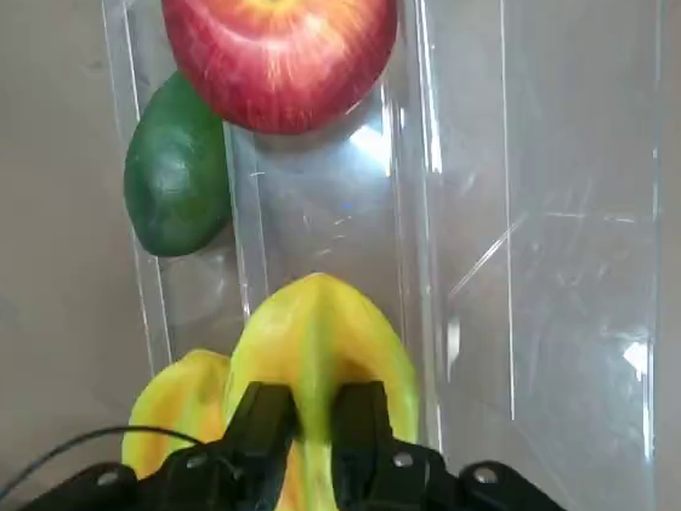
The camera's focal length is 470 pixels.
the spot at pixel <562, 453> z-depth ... 12.5 inches
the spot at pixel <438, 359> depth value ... 12.4 inches
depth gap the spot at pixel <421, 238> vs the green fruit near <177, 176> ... 3.2 inches
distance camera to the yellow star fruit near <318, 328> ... 6.0 inches
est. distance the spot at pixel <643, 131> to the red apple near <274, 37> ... 10.0 inches
